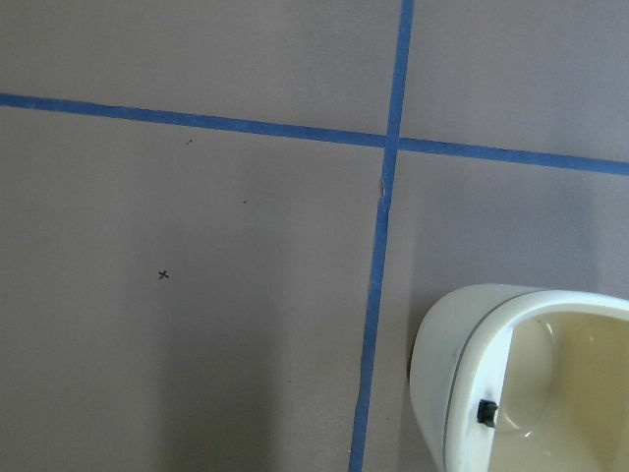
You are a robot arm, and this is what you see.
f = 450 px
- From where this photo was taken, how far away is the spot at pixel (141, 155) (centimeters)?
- 36.2 centimetres.
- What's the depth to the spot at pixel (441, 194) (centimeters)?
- 36.1 centimetres.
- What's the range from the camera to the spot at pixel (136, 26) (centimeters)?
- 36.6 centimetres.
